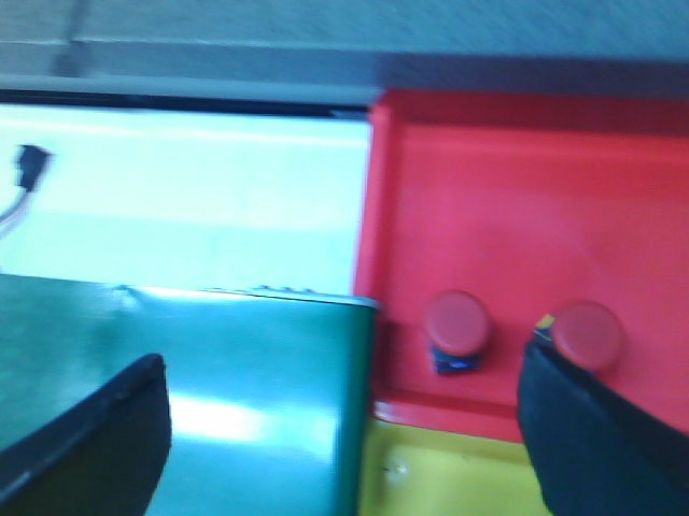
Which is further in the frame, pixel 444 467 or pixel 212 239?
pixel 212 239

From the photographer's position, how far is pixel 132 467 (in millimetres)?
96

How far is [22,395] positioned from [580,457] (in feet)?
1.09

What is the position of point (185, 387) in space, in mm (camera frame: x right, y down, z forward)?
(-91, 83, 313)

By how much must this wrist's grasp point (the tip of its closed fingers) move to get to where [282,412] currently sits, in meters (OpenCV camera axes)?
(-0.036, 0.063, 0.185)

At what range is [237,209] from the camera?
429mm

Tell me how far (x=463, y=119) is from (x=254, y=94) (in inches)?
6.71

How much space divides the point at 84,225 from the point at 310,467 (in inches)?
11.07

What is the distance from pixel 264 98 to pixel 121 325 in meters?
0.22

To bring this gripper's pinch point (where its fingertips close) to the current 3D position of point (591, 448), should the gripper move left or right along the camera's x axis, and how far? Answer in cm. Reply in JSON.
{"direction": "right", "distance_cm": 3.8}

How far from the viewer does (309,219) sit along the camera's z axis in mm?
418

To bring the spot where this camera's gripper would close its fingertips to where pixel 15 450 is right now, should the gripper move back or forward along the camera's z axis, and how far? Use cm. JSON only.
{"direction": "back", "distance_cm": 3.9}

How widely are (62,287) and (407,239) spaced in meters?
0.24

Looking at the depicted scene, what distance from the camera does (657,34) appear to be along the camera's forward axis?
1.082 ft

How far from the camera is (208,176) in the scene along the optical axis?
1.450 feet

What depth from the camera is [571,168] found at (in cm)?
40.5

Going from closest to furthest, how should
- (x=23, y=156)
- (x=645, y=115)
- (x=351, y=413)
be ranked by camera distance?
(x=351, y=413), (x=645, y=115), (x=23, y=156)

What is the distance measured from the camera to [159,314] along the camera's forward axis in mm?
329

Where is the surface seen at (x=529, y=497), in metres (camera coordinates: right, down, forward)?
(0.117, 0.157, 0.333)

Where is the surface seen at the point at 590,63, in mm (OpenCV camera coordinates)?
(156, -114, 334)

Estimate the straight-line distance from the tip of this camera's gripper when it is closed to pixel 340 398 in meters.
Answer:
0.19

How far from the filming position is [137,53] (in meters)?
0.39

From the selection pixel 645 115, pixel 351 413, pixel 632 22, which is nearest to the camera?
pixel 351 413

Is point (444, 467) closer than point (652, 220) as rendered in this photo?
Yes

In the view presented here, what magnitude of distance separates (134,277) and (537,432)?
371 mm

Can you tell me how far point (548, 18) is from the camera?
342 millimetres

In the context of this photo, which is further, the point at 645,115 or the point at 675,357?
the point at 645,115
